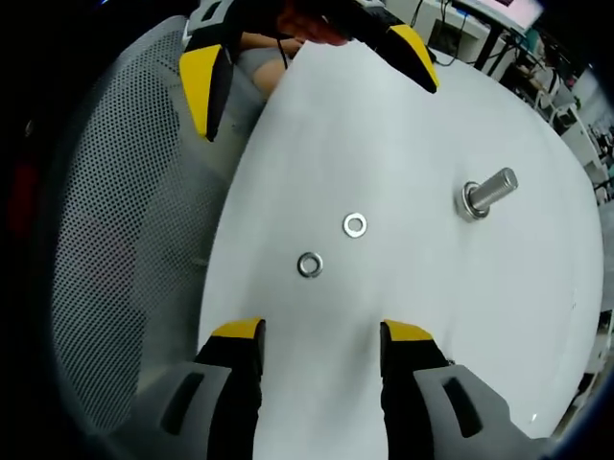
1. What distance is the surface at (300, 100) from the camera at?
Around 19.5 centimetres.
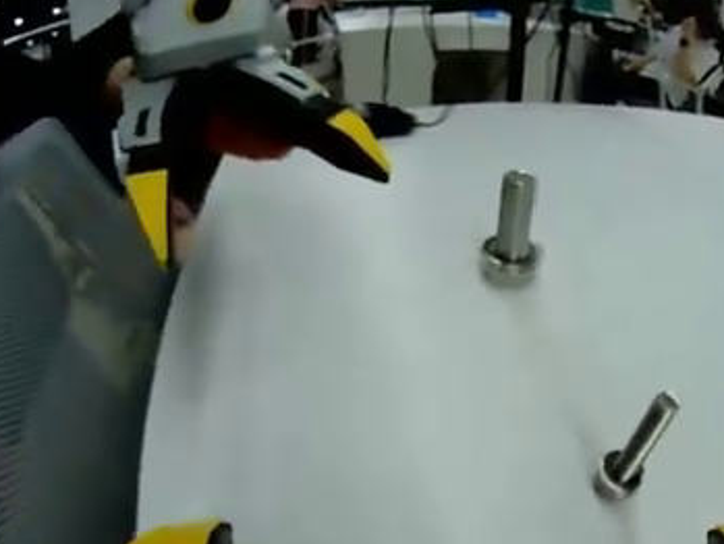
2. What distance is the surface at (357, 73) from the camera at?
Around 206.8 centimetres.
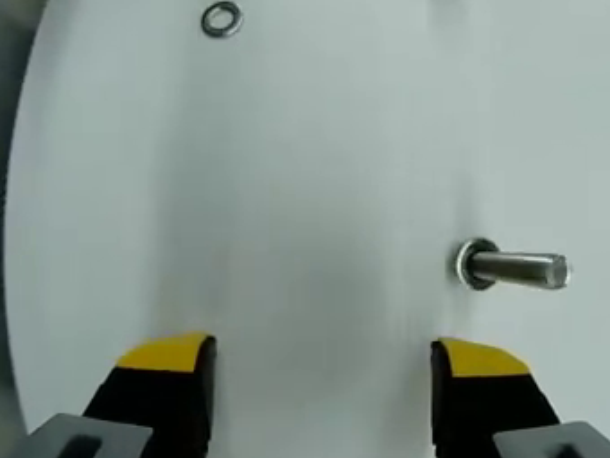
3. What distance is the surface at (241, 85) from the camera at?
Around 14.7 centimetres.
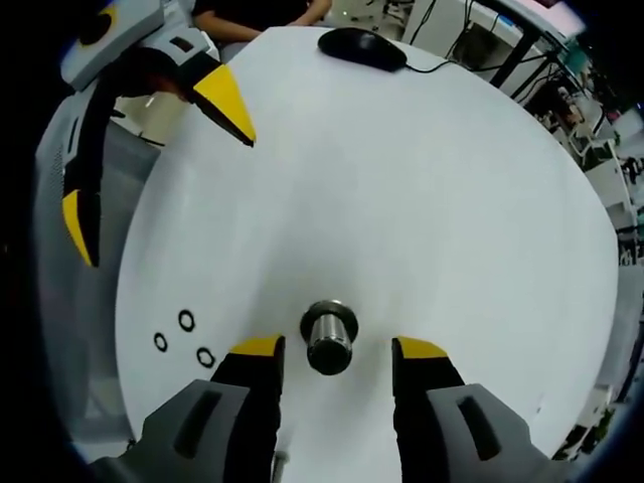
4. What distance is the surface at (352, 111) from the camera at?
Around 17.0 centimetres.
